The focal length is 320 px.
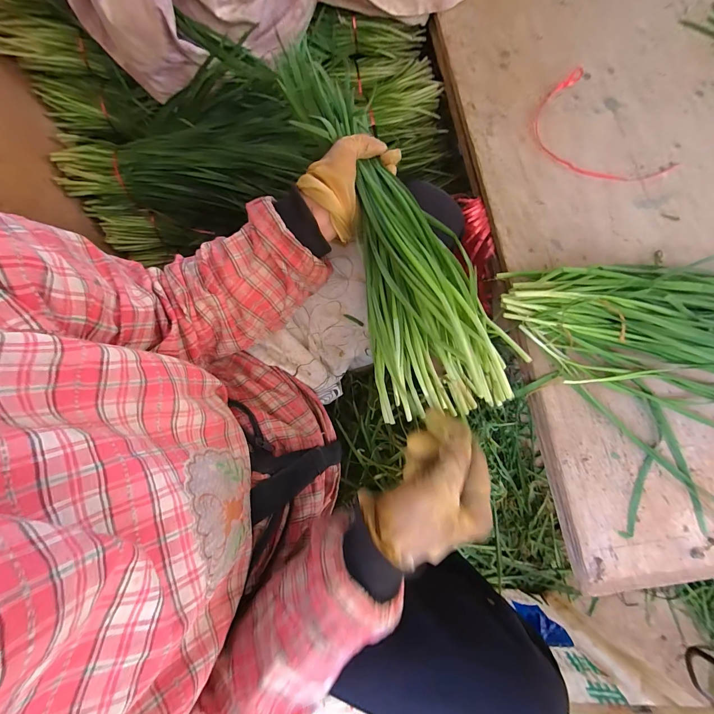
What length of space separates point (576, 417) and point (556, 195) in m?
0.284

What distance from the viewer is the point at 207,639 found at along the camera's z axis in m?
0.233

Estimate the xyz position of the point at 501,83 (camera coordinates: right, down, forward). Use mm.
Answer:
(204, -385, 448)

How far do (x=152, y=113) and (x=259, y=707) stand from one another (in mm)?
777

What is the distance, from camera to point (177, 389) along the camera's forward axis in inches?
9.58

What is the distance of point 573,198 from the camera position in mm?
408

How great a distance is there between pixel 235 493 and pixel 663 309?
1.504 ft

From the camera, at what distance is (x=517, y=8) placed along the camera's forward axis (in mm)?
472

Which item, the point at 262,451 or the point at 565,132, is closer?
the point at 262,451

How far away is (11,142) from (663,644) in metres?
1.438

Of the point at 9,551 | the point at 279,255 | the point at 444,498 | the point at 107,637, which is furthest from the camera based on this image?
the point at 279,255

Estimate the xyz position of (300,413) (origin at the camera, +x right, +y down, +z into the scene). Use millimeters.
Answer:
(-67, 67, 375)

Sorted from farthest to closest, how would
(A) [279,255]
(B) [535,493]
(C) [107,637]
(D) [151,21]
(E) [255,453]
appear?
(B) [535,493] > (D) [151,21] > (E) [255,453] > (A) [279,255] > (C) [107,637]

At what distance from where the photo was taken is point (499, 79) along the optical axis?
45.0cm

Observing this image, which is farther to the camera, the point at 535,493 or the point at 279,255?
the point at 535,493

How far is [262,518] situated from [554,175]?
54.5 cm

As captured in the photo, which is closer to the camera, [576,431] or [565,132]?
[576,431]

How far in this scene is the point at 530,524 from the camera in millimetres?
658

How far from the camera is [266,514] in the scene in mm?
312

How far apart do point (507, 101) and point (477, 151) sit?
0.087 meters

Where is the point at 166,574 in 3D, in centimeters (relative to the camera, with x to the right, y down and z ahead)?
(-11.8, 13.5, 19.7)

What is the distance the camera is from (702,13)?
463 mm

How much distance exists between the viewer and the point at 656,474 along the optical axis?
341mm
